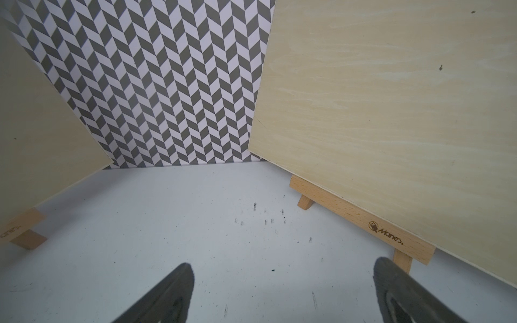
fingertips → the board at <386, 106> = 0.211 meters.
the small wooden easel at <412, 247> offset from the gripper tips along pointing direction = 0.083 meters.
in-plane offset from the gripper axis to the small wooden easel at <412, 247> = Right by 0.158 meters, down by 0.078 meters.
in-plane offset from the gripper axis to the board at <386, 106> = Right by 0.133 meters, up by 0.052 meters.
